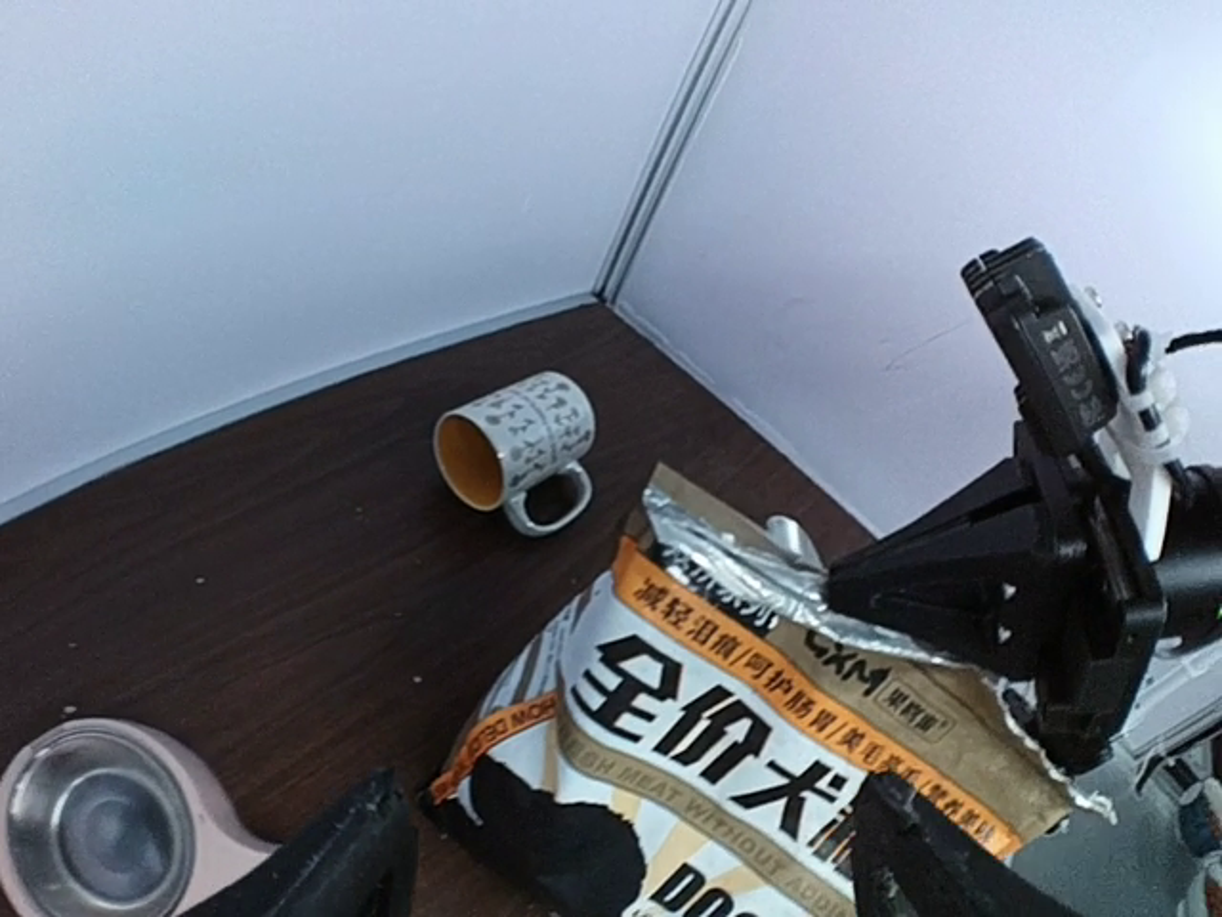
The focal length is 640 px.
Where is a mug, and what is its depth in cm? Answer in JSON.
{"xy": [524, 434], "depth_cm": 50.4}
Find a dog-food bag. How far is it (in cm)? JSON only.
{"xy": [669, 759], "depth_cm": 25.3}
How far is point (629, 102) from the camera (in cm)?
65.5
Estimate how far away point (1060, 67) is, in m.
0.45
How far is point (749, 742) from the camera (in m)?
0.25
